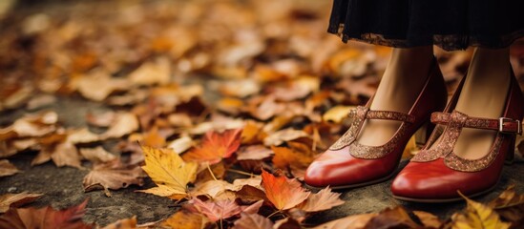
> Point (x=225, y=147) farther than the red shoe at (x=375, y=157) by?
about 0.116 metres
> Which has the larger depth value, point (x=363, y=94) or point (x=68, y=156)?
point (x=363, y=94)
> Length of the straight line joining the red shoe at (x=375, y=157) and the maple leaf at (x=113, y=176)?
about 0.332 metres
> What's the depth of the maple leaf at (x=113, y=176) in this frame?
about 0.829 metres
> How far back from the lens is point (x=115, y=194)?
about 0.797 metres
> For the log: distance between point (x=363, y=94) and point (x=115, y=194)?
about 0.464 metres
